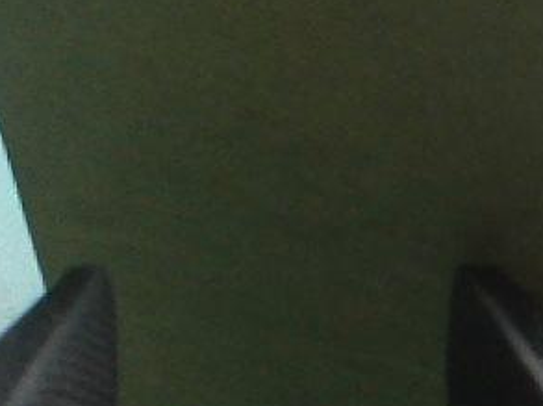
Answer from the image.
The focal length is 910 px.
Judging by eye, the box at (327, 25) is 11.2 cm from the camera.
From where the picture was taken, pixel (353, 367) is about 14.3 cm away.
The camera sees pixel (466, 256) at a depth of 12.0 cm.
Measured from the camera, the closer of pixel (245, 295) and pixel (466, 75) is pixel (466, 75).
Between pixel (382, 293) and pixel (473, 13), the one more in the foreground is pixel (473, 13).
The depth at pixel (243, 34) is 11.9 cm.
The distance from the box at (327, 25) to pixel (473, 13) is 1.9 cm.
